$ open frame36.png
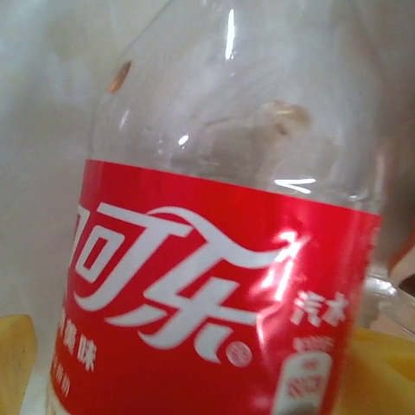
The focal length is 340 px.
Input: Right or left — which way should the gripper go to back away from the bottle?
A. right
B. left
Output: B.
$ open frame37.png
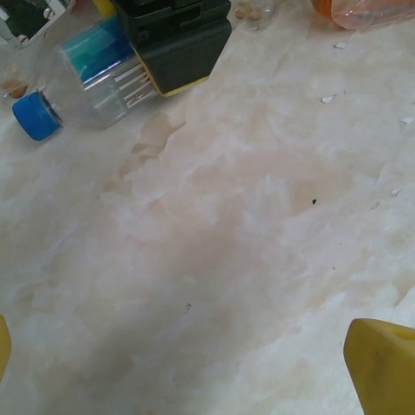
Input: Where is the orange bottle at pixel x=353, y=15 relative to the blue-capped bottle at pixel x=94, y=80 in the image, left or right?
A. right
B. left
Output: A.
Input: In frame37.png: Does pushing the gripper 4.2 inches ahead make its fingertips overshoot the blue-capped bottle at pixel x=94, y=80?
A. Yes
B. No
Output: B.
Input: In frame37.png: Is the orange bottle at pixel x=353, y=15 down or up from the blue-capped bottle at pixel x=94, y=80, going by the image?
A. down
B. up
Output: B.
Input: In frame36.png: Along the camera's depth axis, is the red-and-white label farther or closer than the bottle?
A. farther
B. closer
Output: B.
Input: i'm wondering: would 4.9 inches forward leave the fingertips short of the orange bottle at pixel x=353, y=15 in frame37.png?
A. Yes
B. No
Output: A.
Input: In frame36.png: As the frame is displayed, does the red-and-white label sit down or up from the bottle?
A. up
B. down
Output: B.
